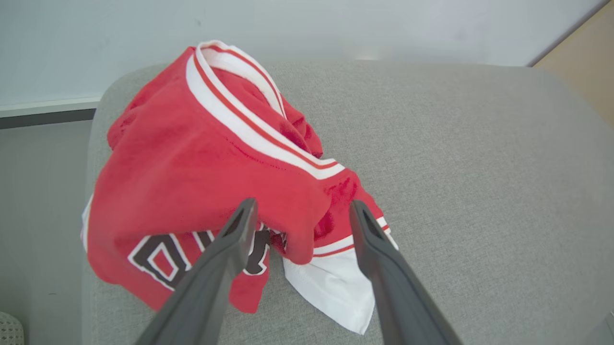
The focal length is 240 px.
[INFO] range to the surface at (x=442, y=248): 0.227 m.
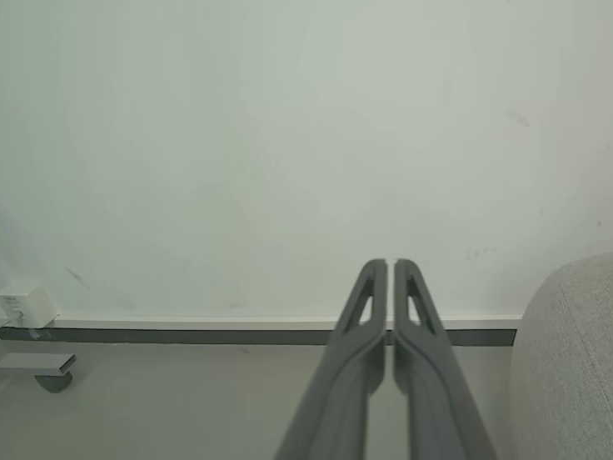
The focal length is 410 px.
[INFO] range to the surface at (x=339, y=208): 0.700 m.
